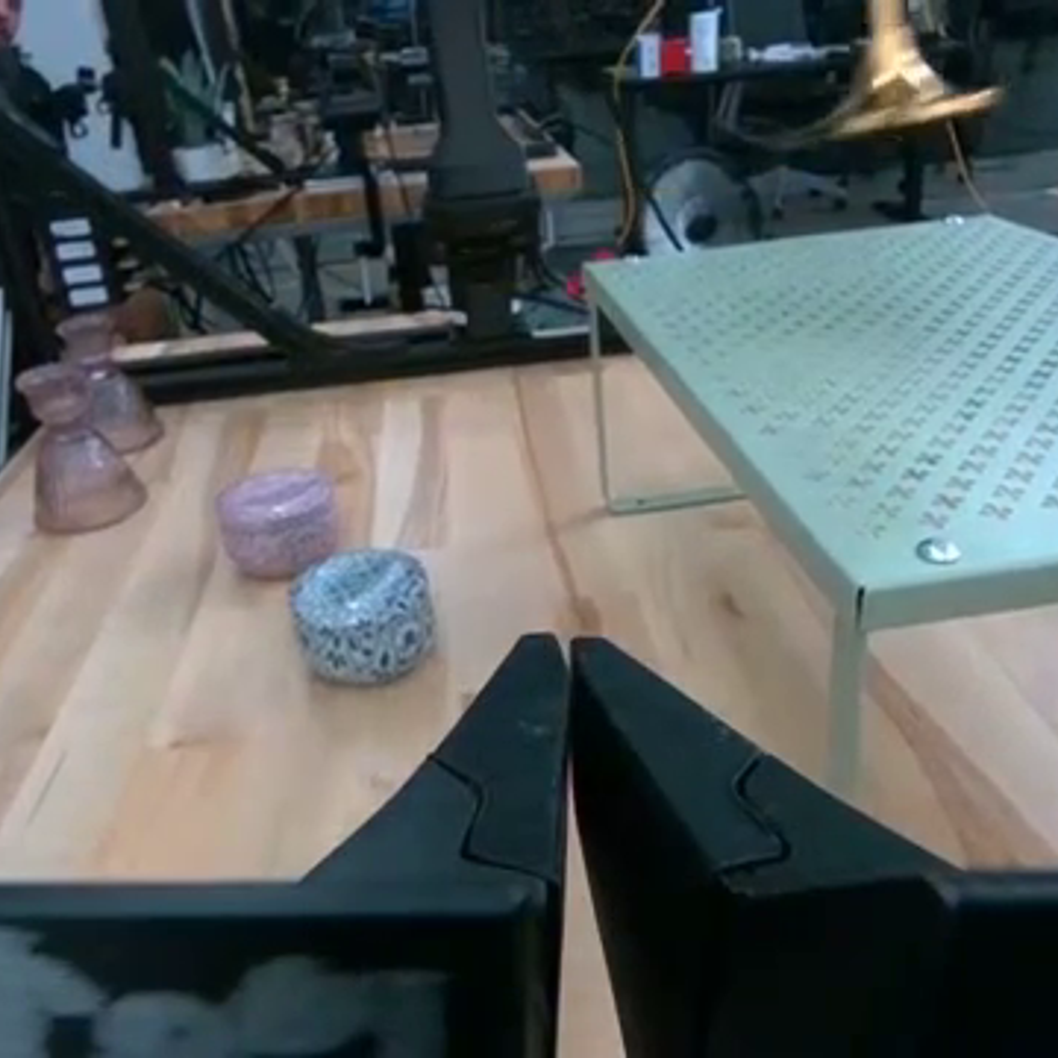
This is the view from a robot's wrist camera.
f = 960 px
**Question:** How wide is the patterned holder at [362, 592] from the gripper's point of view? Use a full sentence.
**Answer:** The real-world width of the patterned holder at [362, 592] is close to 5.7 cm.

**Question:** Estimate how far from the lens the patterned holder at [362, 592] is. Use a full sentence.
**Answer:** From the lens, the patterned holder at [362, 592] is about 40.2 cm away.

